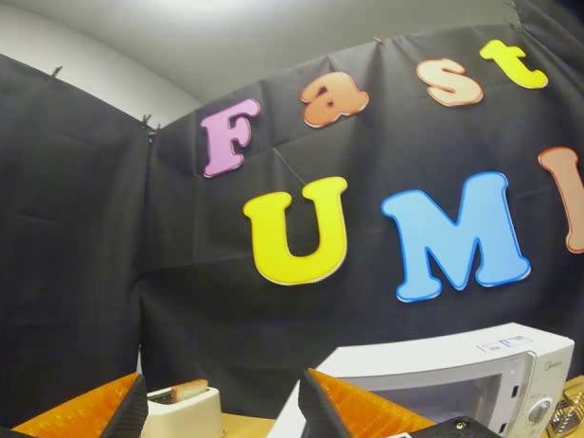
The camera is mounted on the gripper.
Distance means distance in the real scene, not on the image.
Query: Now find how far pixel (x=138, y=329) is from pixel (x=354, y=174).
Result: The real-world distance between pixel (x=354, y=174) and pixel (x=138, y=329) is approximately 0.891 meters.
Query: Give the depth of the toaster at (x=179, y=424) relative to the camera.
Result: The distance from the camera to the toaster at (x=179, y=424) is 0.411 meters.
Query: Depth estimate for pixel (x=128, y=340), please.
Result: Pixel (x=128, y=340) has a depth from the camera of 0.833 meters.
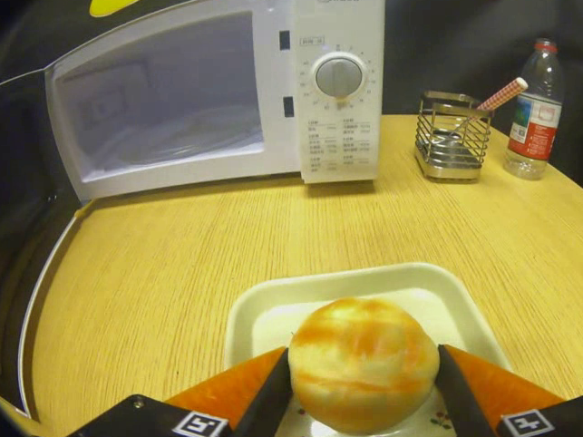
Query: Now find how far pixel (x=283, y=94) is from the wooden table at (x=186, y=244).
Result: The real-world distance between the wooden table at (x=186, y=244) and pixel (x=283, y=94) is approximately 0.175 meters.
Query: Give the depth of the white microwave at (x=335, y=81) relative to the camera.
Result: The distance from the camera to the white microwave at (x=335, y=81) is 0.218 meters.
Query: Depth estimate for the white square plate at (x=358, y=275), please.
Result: The white square plate at (x=358, y=275) has a depth from the camera of 0.179 meters.
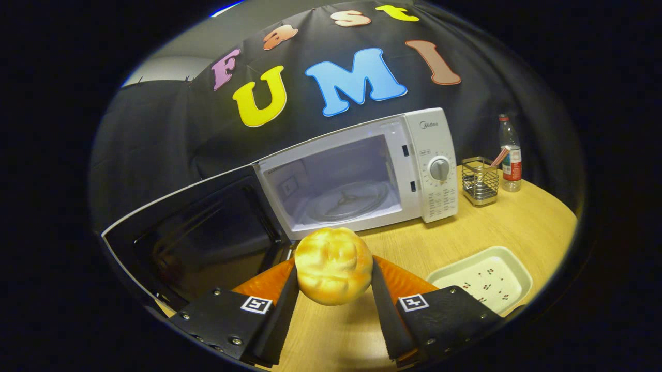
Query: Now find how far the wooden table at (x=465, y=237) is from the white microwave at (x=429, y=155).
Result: The real-world distance between the white microwave at (x=429, y=155) and the wooden table at (x=465, y=237) is approximately 0.177 meters.
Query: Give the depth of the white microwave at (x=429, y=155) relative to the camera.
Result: The distance from the camera to the white microwave at (x=429, y=155) is 0.240 meters.
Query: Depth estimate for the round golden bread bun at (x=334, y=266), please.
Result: The round golden bread bun at (x=334, y=266) has a depth from the camera of 0.106 meters.
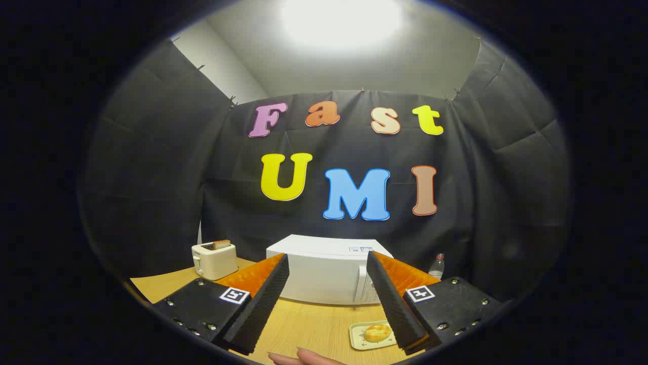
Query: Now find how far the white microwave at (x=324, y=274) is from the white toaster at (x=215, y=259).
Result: The real-world distance between the white toaster at (x=215, y=259) and the white microwave at (x=324, y=274) is approximately 0.453 meters.
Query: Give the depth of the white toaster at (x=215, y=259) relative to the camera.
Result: The distance from the camera to the white toaster at (x=215, y=259) is 0.499 meters.
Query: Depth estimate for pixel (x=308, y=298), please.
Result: Pixel (x=308, y=298) has a depth from the camera of 0.429 meters.
